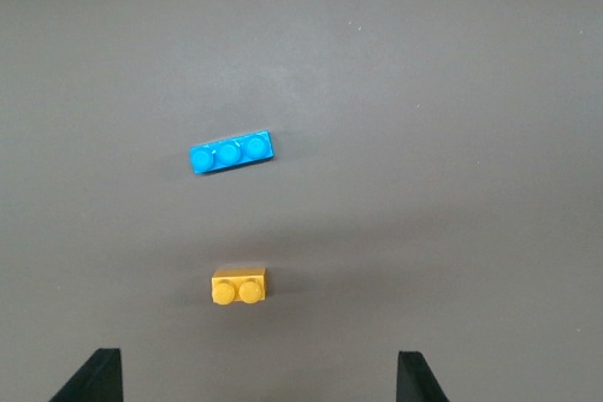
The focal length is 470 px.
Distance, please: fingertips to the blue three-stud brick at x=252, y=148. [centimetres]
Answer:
38.8cm.
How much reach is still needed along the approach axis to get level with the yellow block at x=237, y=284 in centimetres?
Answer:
38.7cm.
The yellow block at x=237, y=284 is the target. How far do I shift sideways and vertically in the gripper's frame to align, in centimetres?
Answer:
5.5cm left, 9.2cm down.
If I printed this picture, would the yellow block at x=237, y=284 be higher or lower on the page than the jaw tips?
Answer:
Higher.
